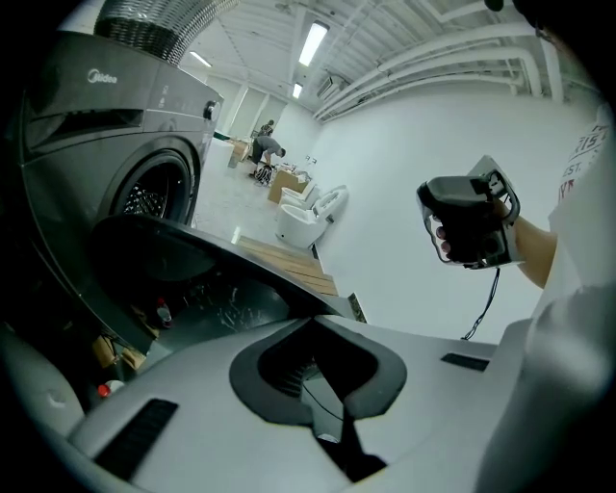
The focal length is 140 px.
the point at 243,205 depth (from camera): 2.05 m
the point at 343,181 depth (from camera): 1.98 m
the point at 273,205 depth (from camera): 2.55 m
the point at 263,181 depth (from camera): 3.23 m
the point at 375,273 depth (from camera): 1.08 m
